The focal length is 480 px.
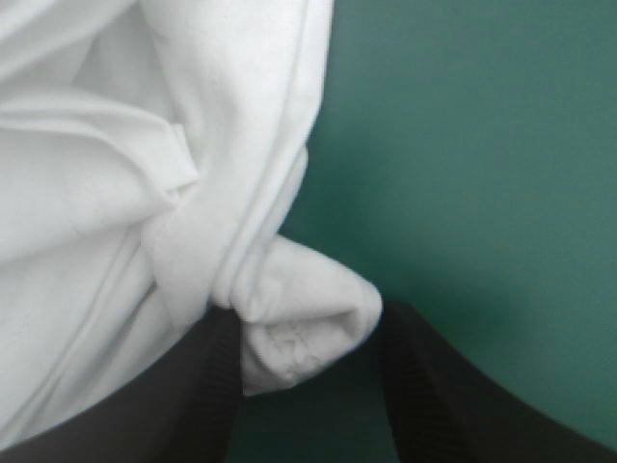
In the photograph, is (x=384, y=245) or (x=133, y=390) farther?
(x=384, y=245)

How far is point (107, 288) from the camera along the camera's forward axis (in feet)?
0.393

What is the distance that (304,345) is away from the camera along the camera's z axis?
4.61 inches

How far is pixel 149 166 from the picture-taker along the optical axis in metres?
0.111

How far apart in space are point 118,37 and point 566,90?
0.349 feet

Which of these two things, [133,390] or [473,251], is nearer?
[133,390]

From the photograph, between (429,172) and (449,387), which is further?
(429,172)

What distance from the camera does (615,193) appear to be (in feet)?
0.379

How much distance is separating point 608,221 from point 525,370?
0.042 metres

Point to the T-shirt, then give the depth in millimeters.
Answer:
[308,319], 117 millimeters

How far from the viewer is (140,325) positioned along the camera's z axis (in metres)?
0.123

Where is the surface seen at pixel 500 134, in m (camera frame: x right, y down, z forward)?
(0.046, -0.018, 0.115)

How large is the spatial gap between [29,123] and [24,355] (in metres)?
0.056

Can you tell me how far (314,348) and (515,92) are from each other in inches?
3.07

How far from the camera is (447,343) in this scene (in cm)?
9.6

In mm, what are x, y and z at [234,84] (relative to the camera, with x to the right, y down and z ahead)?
(-16, -28, 105)

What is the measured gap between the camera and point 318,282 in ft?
0.368

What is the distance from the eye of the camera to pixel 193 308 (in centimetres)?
11.4
